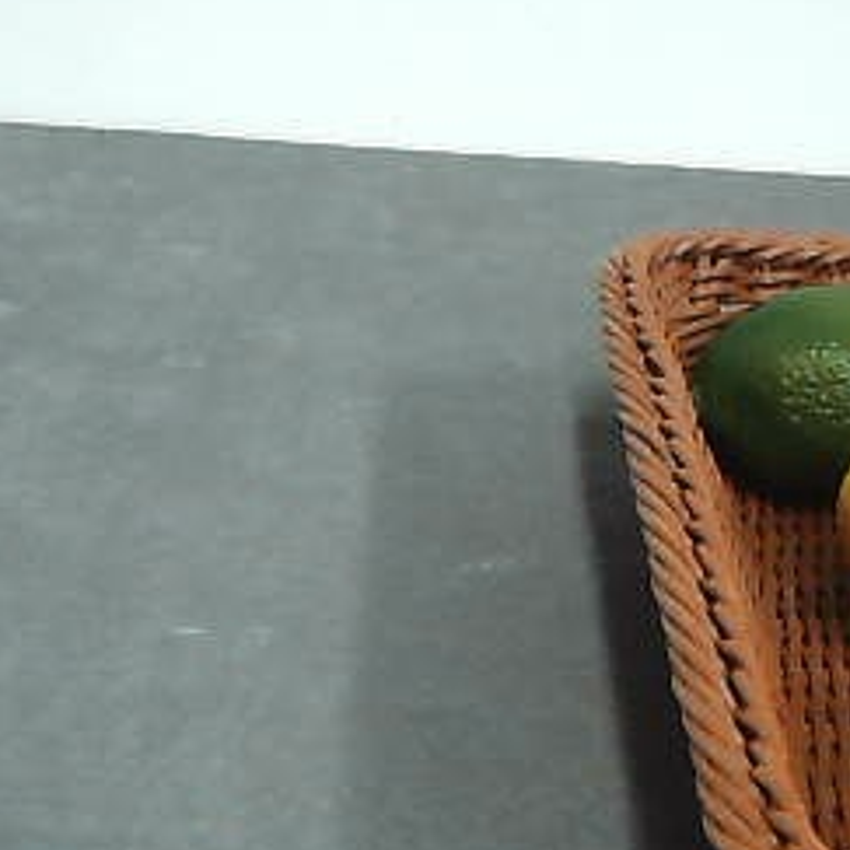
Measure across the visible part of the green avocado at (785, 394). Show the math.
Actual span ≈ 5.6 cm
Edge pixels: (742, 482), (841, 284)
Span in the image = √((841 − 742)² + (482 − 284)²) = 221 px
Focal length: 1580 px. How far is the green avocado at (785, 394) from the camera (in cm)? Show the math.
Distance from the camera = focal length × actual span ÷ span in the image = 1580 × 5.6 ÷ 221 = 40.0 cm
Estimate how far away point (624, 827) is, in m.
0.32
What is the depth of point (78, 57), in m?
0.68
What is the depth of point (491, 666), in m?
0.37
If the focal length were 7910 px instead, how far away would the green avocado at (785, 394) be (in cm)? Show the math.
Distance from the camera = focal length × actual span ÷ span in the image = 7910 × 5.6 ÷ 221 = 200.4 cm
